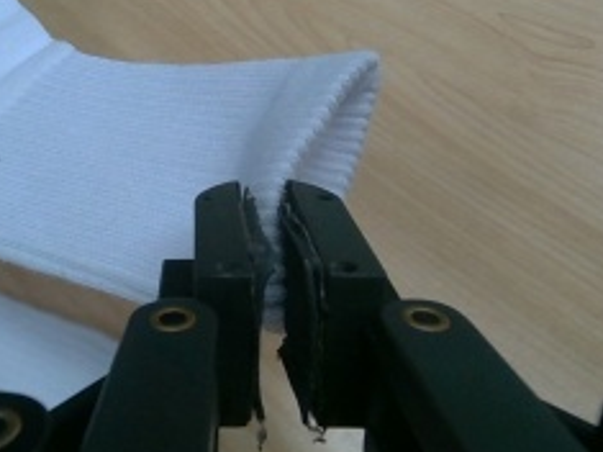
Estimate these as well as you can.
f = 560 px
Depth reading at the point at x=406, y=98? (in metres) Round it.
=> ~0.22 metres
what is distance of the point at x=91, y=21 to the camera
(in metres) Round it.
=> ~0.24 metres
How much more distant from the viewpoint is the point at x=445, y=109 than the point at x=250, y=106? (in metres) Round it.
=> ~0.07 metres
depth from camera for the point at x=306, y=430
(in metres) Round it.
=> ~0.16 metres
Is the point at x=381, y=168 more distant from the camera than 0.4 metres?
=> no
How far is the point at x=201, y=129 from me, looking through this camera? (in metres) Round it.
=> ~0.14 metres
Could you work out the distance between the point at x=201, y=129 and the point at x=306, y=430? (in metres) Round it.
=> ~0.09 metres
